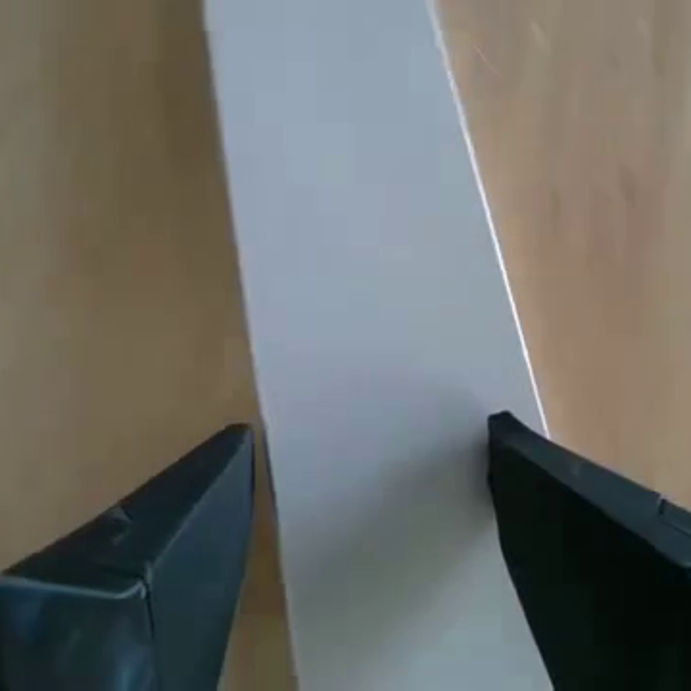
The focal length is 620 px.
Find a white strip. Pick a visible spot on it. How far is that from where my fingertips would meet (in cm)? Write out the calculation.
Where the fingertips would meet: at (376, 453), depth ≈ 10.9 cm
White strip: at (382, 323), depth ≈ 10.3 cm
Ahead = object depth - fingertip depth = 10.3 - 10.9 = -0.6 cm
Right of the fingertips ≈ 0.0 cm
Down from the fingertips ≈ -2.3 cm
Distance = √(ahead² + right² + down²) = √((-0.6)² + 0.0² + (-2.3)²) = 2.4 cm
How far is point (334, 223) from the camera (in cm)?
10.7
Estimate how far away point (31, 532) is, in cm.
9.1
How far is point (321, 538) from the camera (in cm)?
9.4
